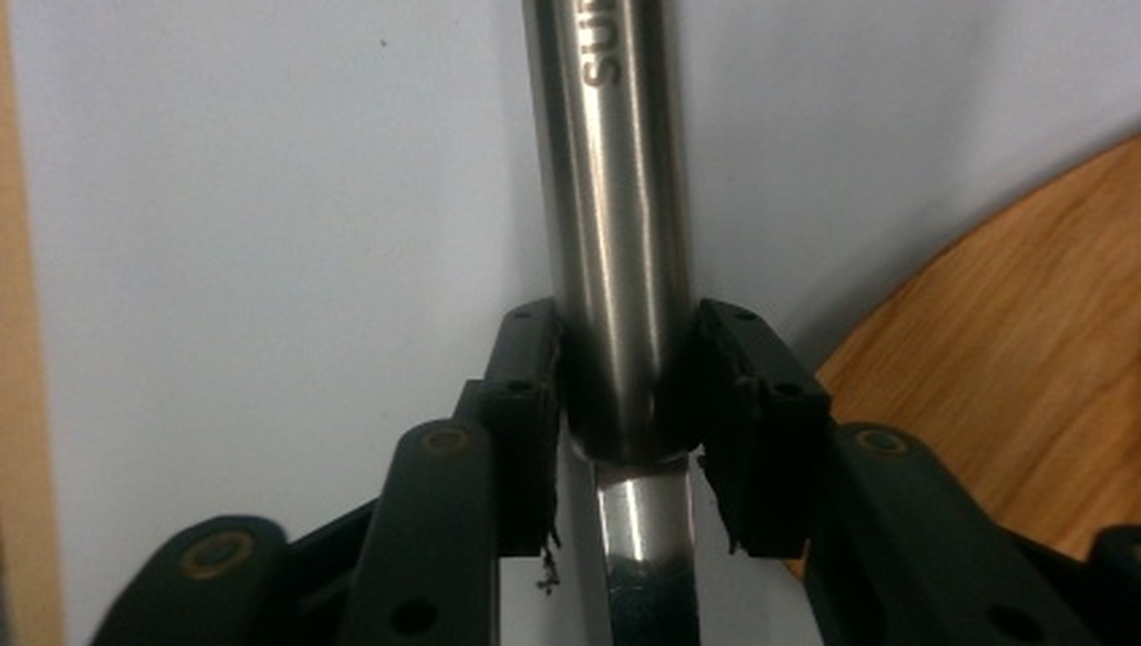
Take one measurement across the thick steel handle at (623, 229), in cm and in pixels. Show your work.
Actual span ≈ 2.1 cm
Edges: (549, 234), (683, 225)
Span in pixels = √((683 - 549)² + (234 - 225)²) = 134 px
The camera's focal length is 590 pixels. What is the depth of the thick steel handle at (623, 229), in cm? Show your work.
Depth = focal length × actual span / span in pixels = 590 × 2.1 / 134 = 9.2 cm
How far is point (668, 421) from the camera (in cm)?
9.5
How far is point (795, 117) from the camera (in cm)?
12.5
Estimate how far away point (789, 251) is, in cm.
13.2
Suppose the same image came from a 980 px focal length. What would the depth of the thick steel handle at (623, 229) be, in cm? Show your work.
Depth = focal length × actual span / span in pixels = 980 × 2.1 / 134 = 15.4 cm
